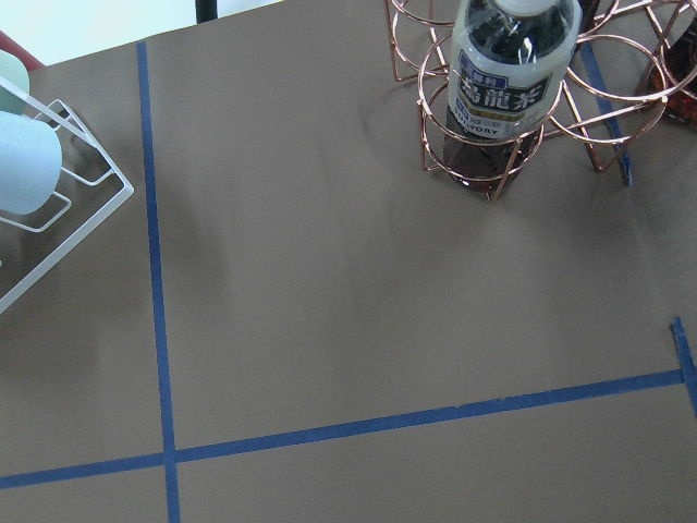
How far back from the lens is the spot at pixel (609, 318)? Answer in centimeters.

about 38 centimeters

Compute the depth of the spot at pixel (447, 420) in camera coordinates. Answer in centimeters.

about 38 centimeters

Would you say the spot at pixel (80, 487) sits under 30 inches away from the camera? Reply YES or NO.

YES

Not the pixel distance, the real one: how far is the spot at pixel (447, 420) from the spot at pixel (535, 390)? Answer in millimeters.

about 69 millimeters

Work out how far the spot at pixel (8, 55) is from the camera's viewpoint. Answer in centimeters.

about 39 centimeters

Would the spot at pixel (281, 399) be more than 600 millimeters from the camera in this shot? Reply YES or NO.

NO

